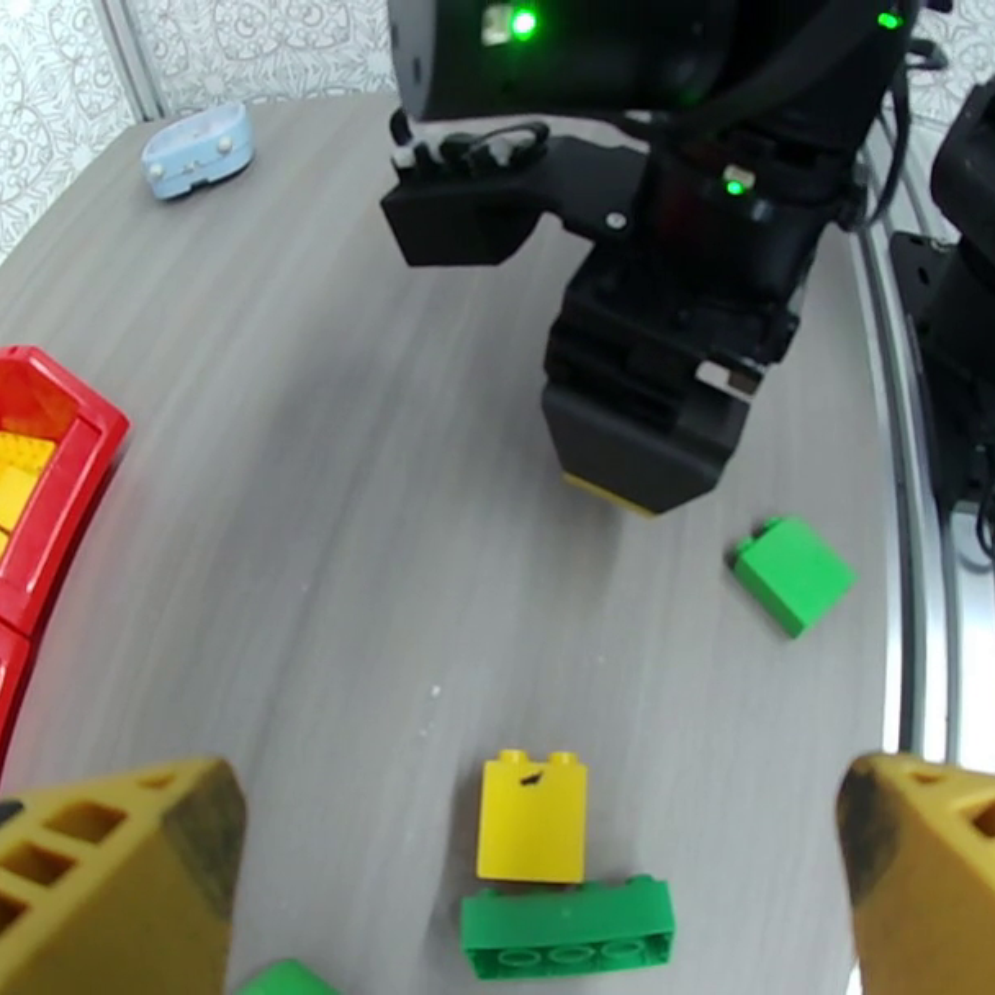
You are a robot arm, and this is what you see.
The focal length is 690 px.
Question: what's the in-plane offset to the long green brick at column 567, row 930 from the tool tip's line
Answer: right by 1 cm, down by 11 cm

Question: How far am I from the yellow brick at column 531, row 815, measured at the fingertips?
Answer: 11 cm

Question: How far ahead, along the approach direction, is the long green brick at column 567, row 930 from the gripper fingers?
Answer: 3 cm

